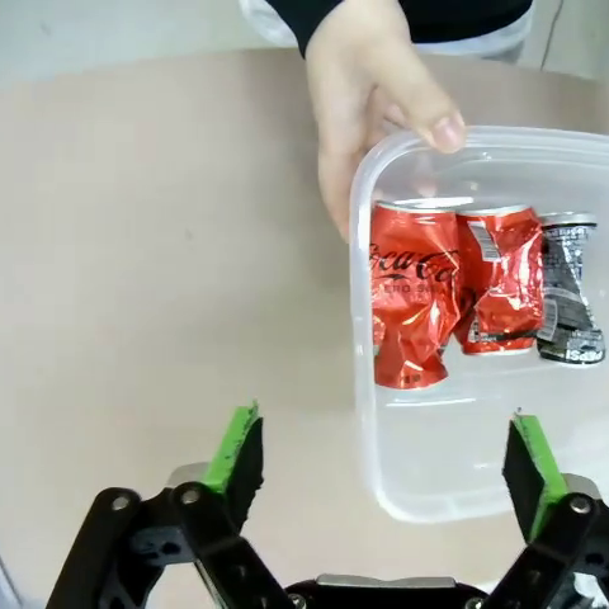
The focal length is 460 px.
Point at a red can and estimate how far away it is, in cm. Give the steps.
Location: (499, 240)
Opposite edges: (499, 208), (499, 353)
Size in the image = 353 - 208 = 145 px
Actual size ≈ 9.7 cm
Distance = focal length × actual size / size in the image = 460 × 9.7 / 145 = 30.8 cm
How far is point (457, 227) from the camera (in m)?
0.282
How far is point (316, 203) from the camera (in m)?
0.398
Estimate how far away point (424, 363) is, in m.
0.292
